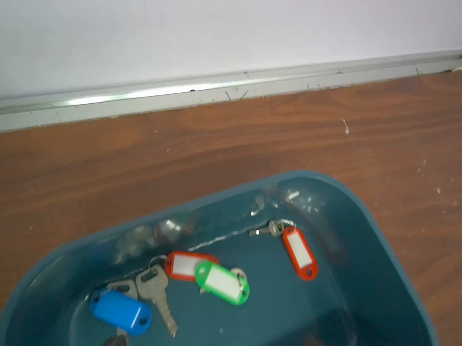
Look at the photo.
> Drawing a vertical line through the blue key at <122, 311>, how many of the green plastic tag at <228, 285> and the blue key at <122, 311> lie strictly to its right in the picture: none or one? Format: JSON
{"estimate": "one"}
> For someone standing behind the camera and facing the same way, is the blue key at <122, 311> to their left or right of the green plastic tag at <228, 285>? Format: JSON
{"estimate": "left"}
